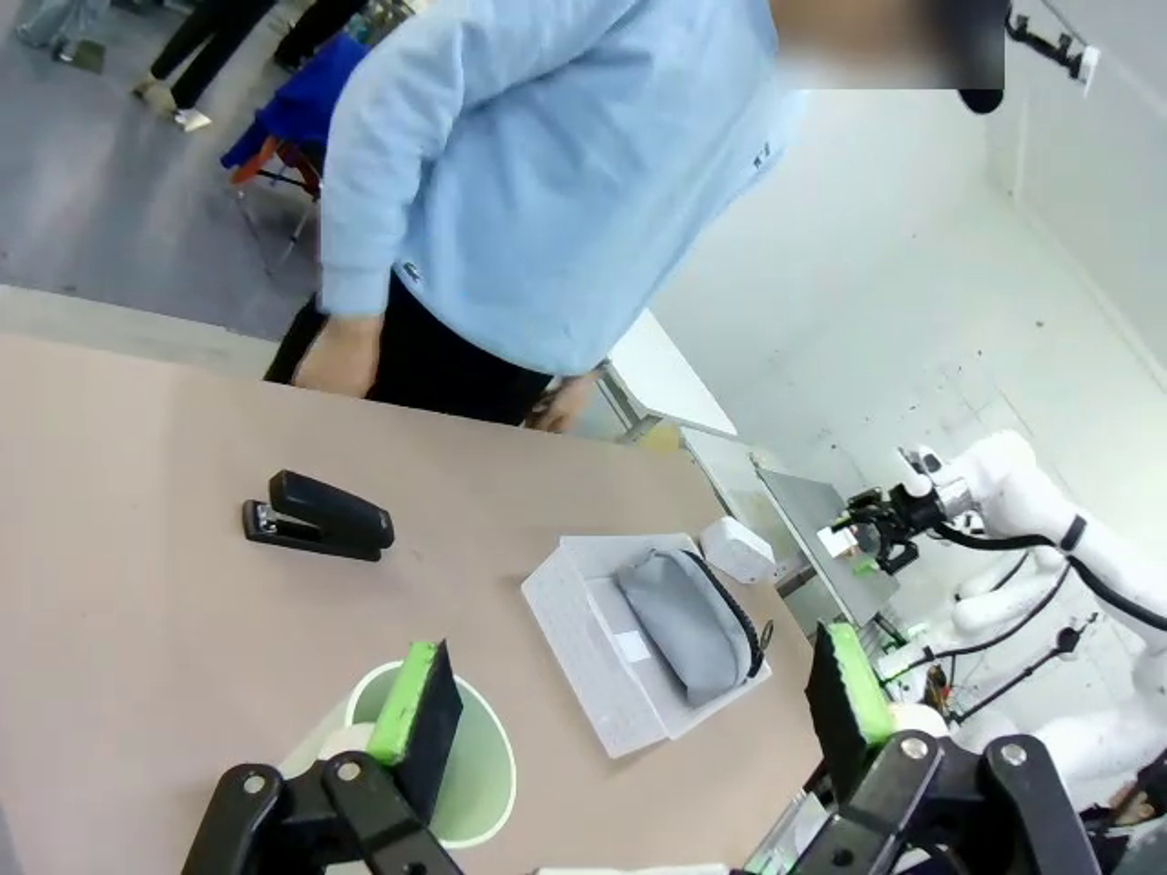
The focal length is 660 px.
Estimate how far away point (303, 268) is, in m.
2.198
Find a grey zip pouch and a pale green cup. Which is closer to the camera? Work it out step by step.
Grey zip pouch: at (679, 622), depth ~ 74.0 cm
Pale green cup: at (478, 775), depth ~ 28.8 cm
Depths: 28.8 < 74.0
Closer: pale green cup
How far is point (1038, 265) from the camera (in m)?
2.711
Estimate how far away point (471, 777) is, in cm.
29.1
